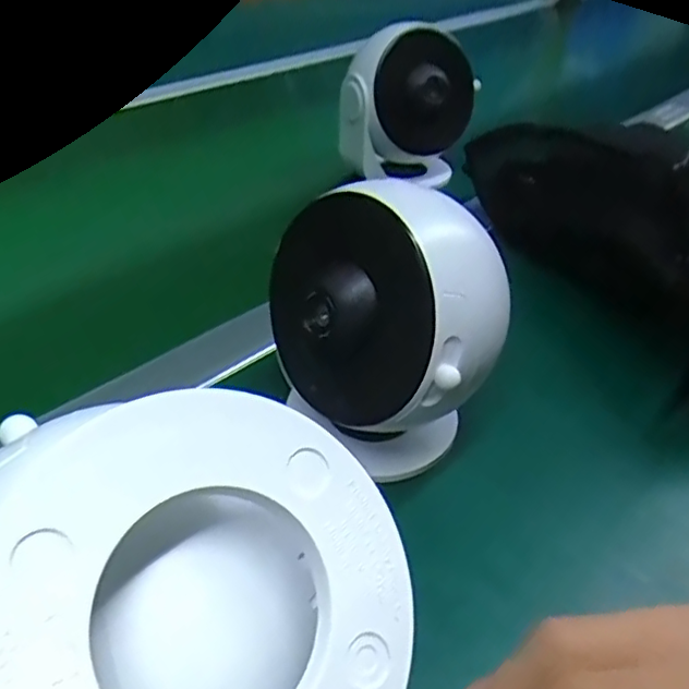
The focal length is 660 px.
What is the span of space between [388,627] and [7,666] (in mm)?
73

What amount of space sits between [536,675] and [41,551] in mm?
95

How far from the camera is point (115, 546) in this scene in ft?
0.388

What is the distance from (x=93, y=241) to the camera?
2.644ft

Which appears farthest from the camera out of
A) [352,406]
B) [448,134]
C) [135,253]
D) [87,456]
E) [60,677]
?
[135,253]

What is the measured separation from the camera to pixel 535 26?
1222 millimetres

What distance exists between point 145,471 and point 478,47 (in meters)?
1.438

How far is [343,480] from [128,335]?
0.736 m

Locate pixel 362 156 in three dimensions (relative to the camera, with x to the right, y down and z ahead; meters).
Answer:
(0.015, -0.153, 0.538)

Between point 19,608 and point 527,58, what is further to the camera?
point 527,58

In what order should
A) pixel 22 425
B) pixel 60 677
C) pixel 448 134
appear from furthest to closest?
pixel 448 134 → pixel 22 425 → pixel 60 677

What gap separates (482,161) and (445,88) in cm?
7.5

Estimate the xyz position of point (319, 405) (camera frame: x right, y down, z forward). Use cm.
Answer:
(-1.1, 2.7, 29.2)

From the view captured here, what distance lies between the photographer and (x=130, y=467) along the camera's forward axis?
0.132 m

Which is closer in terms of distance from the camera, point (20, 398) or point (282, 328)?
point (282, 328)

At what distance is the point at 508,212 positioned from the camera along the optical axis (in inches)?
19.41

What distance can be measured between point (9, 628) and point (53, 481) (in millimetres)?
26

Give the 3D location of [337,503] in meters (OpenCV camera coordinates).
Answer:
(-0.002, 0.034, 0.143)

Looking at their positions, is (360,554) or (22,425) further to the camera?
(22,425)

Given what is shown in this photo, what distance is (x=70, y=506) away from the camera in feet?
0.394

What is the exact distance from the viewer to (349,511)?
0.144 meters

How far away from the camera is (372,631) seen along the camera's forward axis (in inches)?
5.42

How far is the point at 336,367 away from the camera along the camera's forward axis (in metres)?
0.278
